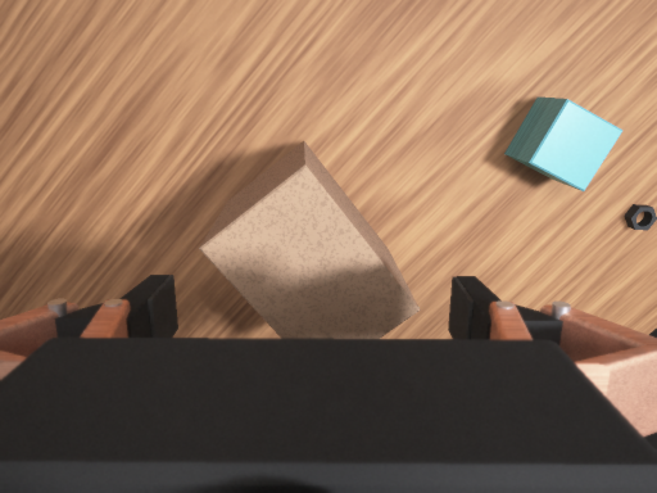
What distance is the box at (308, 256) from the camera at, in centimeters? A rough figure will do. Roughly 19 centimeters.
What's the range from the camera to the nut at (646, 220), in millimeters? The camera is 280 millimeters from the nut at (646, 220).
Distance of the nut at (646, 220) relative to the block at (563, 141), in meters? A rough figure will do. Roughly 0.09 meters in a straight line.
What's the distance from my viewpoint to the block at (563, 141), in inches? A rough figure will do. Approximately 9 inches.
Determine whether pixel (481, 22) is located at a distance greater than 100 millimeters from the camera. yes
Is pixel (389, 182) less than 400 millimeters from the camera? yes
